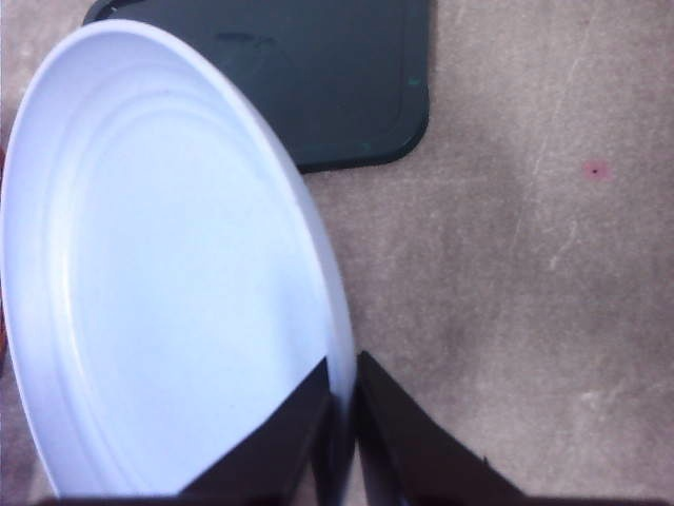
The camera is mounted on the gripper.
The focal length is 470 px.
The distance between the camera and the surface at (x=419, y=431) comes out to 8.3 centimetres.
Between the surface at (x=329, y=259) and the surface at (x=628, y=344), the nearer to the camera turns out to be the surface at (x=329, y=259).
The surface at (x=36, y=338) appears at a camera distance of 20.9 centimetres.
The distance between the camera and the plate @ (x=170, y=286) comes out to 17.7 centimetres.
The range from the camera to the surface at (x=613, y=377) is 18.5 centimetres.
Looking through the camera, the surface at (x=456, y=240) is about 22.2 centimetres away.
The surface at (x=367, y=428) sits 9.5 centimetres from the camera.
